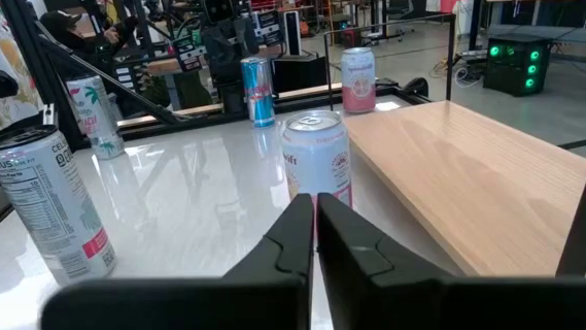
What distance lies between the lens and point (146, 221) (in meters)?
0.422

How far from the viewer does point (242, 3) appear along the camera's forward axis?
0.566m

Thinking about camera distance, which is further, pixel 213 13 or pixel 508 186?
pixel 213 13

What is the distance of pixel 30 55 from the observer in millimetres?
611

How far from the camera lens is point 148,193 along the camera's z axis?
0.487m

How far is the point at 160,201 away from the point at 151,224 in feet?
0.185

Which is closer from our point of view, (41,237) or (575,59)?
(41,237)

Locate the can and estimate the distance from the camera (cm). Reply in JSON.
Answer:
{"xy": [316, 158], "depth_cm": 24.1}

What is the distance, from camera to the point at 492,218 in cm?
27.8

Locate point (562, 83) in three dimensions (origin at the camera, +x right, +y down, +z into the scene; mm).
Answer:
(2400, -730, 3006)

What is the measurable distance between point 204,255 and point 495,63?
359.5cm

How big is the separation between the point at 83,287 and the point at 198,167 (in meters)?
0.529

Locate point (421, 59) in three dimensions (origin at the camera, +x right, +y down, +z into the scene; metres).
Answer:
(1.513, -1.245, 3.933)

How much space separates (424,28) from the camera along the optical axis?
5.101 m

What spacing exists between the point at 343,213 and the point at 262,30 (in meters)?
0.552

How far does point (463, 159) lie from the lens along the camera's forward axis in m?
0.369

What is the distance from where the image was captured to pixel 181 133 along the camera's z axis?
714 mm

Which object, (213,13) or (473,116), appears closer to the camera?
(473,116)
